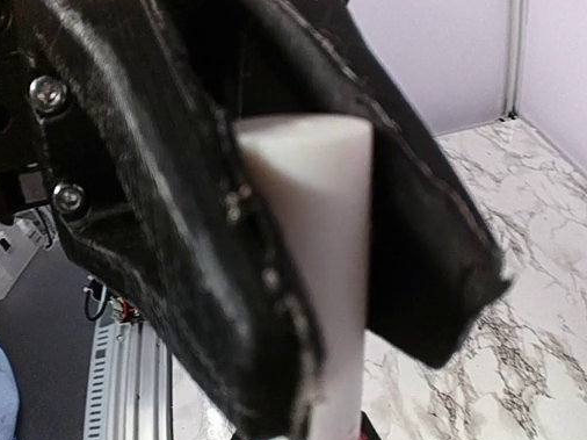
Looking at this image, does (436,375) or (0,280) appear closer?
(436,375)

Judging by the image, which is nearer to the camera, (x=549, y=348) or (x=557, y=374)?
(x=557, y=374)

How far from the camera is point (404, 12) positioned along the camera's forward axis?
62.6 centimetres

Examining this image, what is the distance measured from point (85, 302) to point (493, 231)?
2.111 feet

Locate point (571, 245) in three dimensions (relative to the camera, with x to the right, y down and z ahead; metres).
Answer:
(0.398, 0.035, 0.479)

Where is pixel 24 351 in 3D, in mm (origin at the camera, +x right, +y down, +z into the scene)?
(-447, 215, 539)

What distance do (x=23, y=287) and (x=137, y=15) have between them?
2.646ft

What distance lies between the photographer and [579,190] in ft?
1.797

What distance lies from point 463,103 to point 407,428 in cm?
65.0

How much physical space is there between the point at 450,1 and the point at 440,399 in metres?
0.654

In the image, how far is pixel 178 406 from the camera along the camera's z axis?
43.4 centimetres

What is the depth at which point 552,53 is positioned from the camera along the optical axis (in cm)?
59.4

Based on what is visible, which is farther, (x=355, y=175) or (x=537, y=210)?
(x=537, y=210)

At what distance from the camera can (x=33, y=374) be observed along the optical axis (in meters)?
0.503

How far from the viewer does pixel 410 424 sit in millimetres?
370

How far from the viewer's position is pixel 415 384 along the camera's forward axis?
0.400 metres

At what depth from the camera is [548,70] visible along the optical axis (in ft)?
2.049

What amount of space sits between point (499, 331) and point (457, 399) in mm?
102

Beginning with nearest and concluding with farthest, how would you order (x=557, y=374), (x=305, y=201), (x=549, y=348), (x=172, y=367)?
(x=305, y=201)
(x=557, y=374)
(x=549, y=348)
(x=172, y=367)

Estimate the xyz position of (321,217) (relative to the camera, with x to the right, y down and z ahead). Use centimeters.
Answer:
(0.3, 0.0, 4.0)

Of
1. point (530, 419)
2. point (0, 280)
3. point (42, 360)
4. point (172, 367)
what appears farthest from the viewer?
point (0, 280)

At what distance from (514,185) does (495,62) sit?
302mm

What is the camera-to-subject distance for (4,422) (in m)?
0.412
